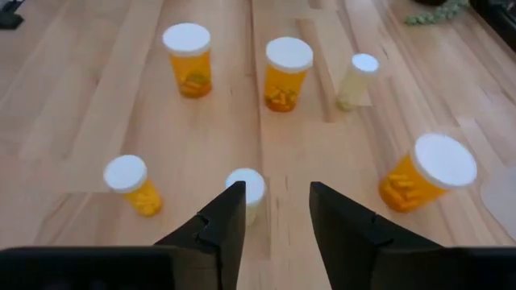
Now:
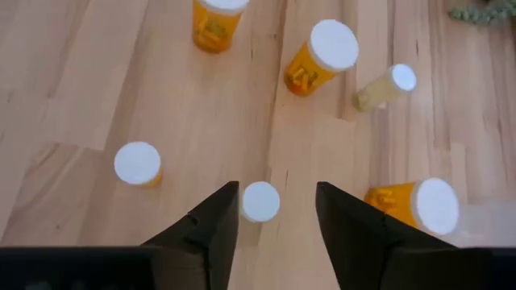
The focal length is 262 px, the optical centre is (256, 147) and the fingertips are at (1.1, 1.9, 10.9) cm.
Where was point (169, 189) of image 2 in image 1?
[170, 214]
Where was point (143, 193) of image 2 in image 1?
[146, 222]
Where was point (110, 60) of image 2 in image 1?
[113, 122]
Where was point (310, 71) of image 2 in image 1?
[286, 90]
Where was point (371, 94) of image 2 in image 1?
[347, 90]
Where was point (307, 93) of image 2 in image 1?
[288, 107]
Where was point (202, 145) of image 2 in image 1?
[198, 171]
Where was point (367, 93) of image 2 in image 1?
[344, 92]
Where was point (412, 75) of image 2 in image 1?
[373, 59]
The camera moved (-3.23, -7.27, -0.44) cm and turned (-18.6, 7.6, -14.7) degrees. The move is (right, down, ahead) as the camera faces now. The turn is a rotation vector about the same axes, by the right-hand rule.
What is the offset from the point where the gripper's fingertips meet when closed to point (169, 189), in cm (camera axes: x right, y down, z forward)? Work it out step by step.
In image 1: (170, 214)
Lens distortion: small
Without the rotation = (170, 214) rotated by (18.6, -7.6, 14.7) degrees = (127, 100)
Disparity in y = 100 - 189 = -89 px
Pixels from centre = 100 - 147 = -47 px
Depth = (focal length × move down - pixels from centre × move ahead) / disparity = (262 × (-7.27) - (-47) × (-0.44)) / (-89) = (-1904.74 - 20.68) / (-89) = -1925.42 / (-89) = 21.6 cm
Right of the camera = (x - centre x) × depth / focal length = (169 - 256) × 21.6 / 262 = -7.2 cm
Down from the camera = (y - centre y) × depth / focal length = (189 - 147) × 21.6 / 262 = 3.5 cm
From the fingertips = (right, down, depth) - fingertips = (-7.2, 3.5, 21.6) - (1.1, 1.9, 10.9) = (-8.3, 1.6, 10.7) cm
Between the fingers? no
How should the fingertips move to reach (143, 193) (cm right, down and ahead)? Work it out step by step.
In image 1: (146, 222)
Lens distortion: small
Without the rotation = (146, 222) rotated by (18.6, -7.6, 14.7) degrees = (100, 102)
Disparity in y = 102 - 193 = -91 px
Pixels from centre = 102 - 147 = -45 px
Depth = (focal length × move down - pixels from centre × move ahead) / disparity = (262 × (-7.27) - (-45) × (-0.44)) / (-91) = (-1904.74 - 19.8) / (-91) = -1924.54 / (-91) = 21.1 cm
Right of the camera = (x - centre x) × depth / focal length = (143 - 256) × 21.1 / 262 = -9.1 cm
Down from the camera = (y - centre y) × depth / focal length = (193 - 147) × 21.1 / 262 = 3.7 cm
From the fingertips = (right, down, depth) - fingertips = (-9.1, 3.7, 21.1) - (1.1, 1.9, 10.9) = (-10.2, 1.8, 10.2) cm
Between the fingers? no
